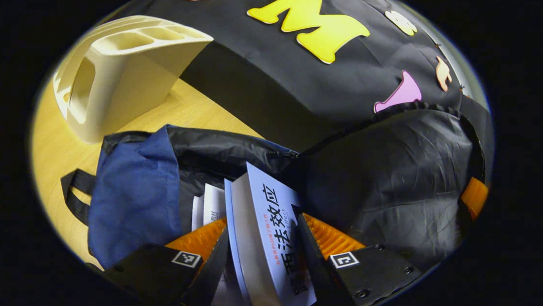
Please compare the spot at <189, 149> and the thick book at <272, 231> and say which is nearer to the camera. the thick book at <272, 231>
What's the distance from my viewpoint to the spot at <211, 251>? A rough figure will do. approx. 7 cm
what depth is the spot at <255, 50> at
A rough figure will do. approx. 36 cm
Find the depth of the spot at <157, 67>. A rough figure will do. approx. 14 cm
